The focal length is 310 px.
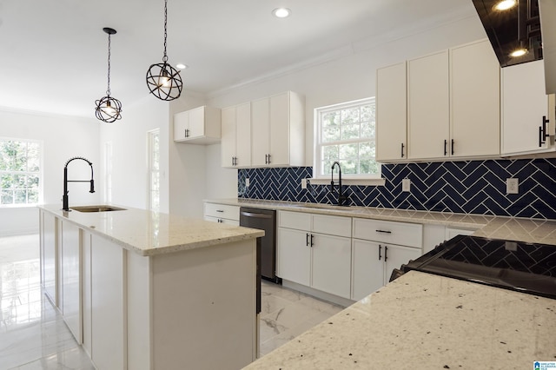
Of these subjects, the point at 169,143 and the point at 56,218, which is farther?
the point at 169,143

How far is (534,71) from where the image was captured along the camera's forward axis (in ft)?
6.65

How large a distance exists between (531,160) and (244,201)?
3034 millimetres

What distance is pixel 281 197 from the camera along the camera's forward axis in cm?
426

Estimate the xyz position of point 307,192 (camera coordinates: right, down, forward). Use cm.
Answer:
(38, 9, 391)

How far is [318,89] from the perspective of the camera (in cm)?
384

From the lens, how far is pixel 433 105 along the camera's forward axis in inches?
103

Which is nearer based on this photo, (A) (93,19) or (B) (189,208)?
(A) (93,19)

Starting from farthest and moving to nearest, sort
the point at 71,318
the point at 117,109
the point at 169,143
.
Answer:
1. the point at 169,143
2. the point at 117,109
3. the point at 71,318

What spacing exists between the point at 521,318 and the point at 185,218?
2013 millimetres

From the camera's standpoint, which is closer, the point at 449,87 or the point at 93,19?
the point at 449,87

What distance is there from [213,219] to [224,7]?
2.59 meters

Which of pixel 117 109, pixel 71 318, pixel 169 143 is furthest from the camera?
pixel 169 143

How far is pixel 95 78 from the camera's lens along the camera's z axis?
4703 mm

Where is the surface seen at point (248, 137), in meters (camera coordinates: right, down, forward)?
(-0.41, -0.65, 4.31)

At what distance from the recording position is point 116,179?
22.8 feet

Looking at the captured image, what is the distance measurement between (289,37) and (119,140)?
507cm

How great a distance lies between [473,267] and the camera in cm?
103

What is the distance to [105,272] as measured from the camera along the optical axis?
175 centimetres

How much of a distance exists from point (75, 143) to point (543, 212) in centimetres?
853

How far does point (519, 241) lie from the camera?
1512 mm

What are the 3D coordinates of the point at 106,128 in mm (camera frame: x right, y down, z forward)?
(-4085, -1355, 7441)

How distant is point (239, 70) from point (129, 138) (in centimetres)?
333
